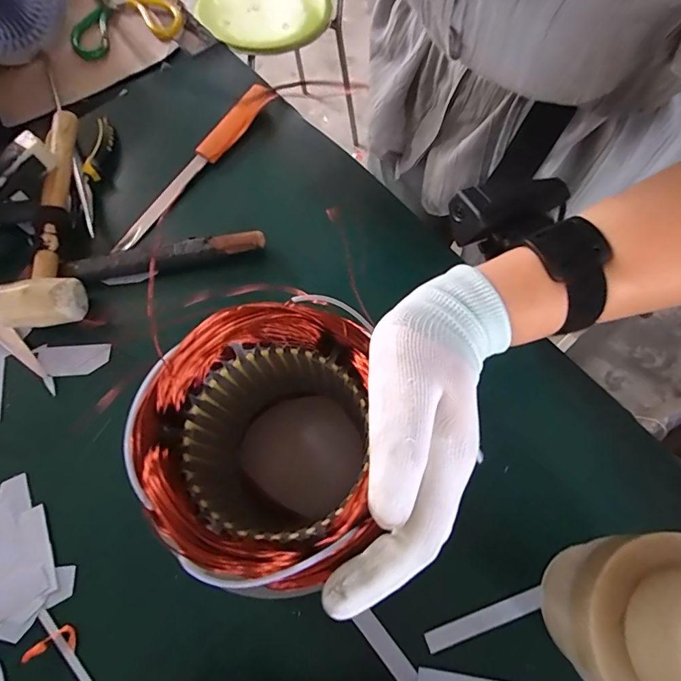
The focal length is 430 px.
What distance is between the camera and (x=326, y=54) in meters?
1.718

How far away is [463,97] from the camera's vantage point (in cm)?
36.8

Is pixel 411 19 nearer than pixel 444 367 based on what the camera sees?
No

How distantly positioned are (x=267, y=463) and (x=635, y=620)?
0.263 metres

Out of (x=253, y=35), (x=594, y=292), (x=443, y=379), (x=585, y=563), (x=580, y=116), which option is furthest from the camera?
(x=253, y=35)

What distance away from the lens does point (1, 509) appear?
1.196 ft

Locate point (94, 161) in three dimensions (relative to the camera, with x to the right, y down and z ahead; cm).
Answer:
(-27.8, -20.2, 48.2)

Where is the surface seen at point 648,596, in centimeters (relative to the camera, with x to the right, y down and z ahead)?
(17.3, 14.4, 23.9)

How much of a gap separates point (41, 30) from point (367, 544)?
2.490 feet

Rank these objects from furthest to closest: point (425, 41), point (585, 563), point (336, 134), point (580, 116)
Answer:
point (336, 134) → point (425, 41) → point (580, 116) → point (585, 563)

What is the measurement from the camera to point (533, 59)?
10.66 inches

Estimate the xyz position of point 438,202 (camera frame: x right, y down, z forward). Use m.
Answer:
(0.109, -0.154, 0.476)

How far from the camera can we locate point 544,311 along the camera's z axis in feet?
0.752

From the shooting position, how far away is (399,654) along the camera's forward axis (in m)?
0.328

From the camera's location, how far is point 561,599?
29.4 centimetres

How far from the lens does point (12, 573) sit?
0.347m

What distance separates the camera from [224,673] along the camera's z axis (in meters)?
0.332

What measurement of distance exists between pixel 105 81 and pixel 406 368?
1.999ft

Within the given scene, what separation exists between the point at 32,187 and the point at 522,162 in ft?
1.618

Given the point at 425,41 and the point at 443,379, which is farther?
the point at 425,41

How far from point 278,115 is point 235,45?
748mm

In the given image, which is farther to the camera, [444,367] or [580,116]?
[580,116]

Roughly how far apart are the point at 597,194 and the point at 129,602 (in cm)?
52.4
